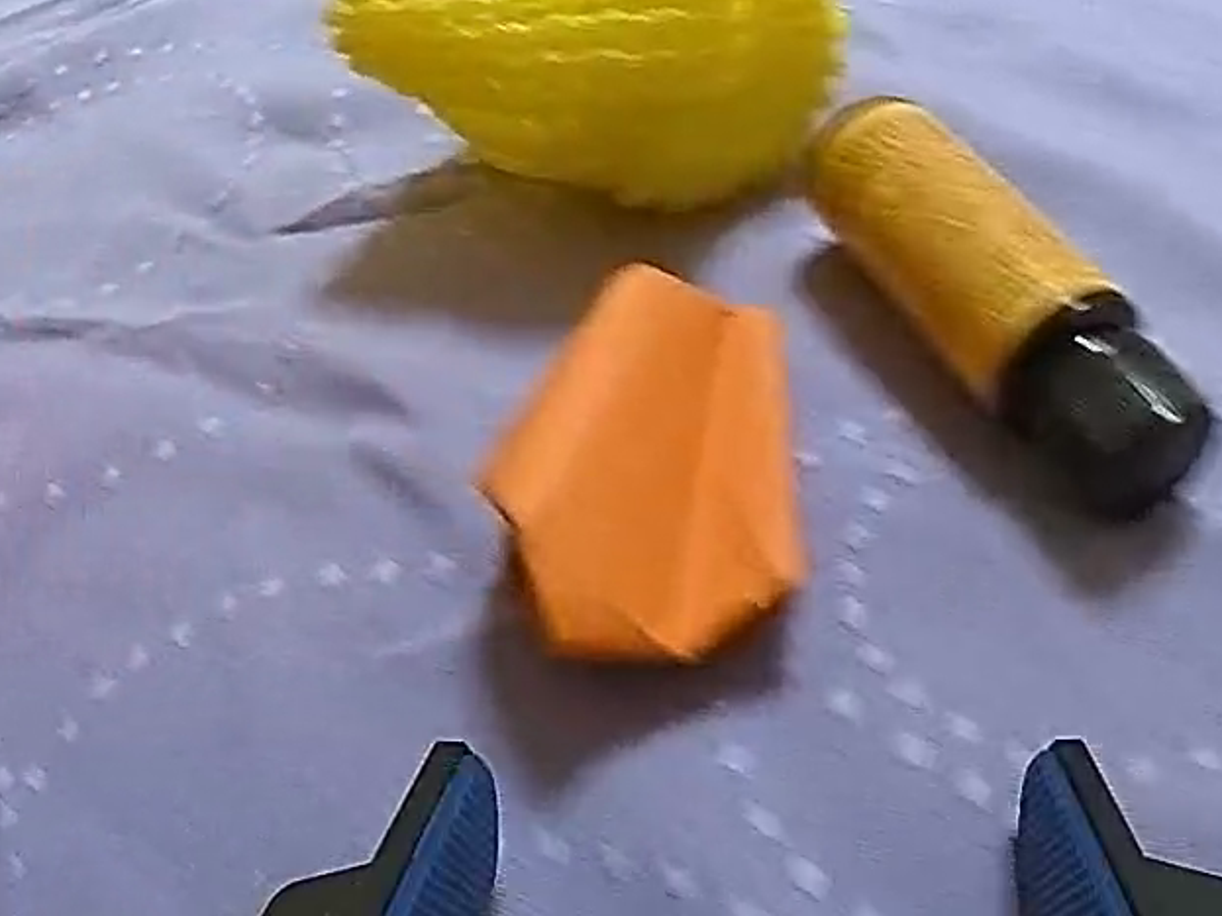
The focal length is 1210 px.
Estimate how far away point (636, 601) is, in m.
0.13
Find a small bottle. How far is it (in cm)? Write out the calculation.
Position in the image: (1013, 306)
Edge pixels: (944, 362), (1066, 240)
Size in pixels = √((1066 - 944)² + (362 - 240)²) = 173 px
Real size ≈ 2.2 cm
Depth = focal length × real size / size in pixels = 1210 × 2.2 / 173 = 15.4 cm
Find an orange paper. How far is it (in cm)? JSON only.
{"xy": [642, 485], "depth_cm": 13.8}
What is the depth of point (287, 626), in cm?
15.0
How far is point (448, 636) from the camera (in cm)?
14.7
